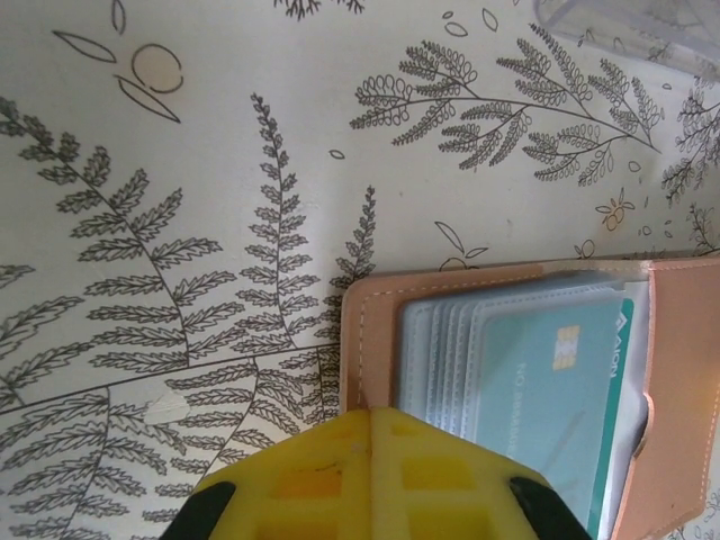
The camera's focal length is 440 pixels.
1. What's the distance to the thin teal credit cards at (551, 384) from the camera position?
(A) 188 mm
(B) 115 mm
B
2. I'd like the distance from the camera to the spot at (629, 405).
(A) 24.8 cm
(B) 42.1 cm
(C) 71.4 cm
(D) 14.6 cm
D
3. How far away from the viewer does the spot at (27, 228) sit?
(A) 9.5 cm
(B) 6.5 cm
B
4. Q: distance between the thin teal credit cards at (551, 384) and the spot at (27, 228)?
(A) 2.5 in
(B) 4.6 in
B
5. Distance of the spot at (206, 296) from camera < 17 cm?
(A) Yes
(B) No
A
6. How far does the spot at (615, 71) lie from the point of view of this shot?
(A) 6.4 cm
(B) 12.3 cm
B
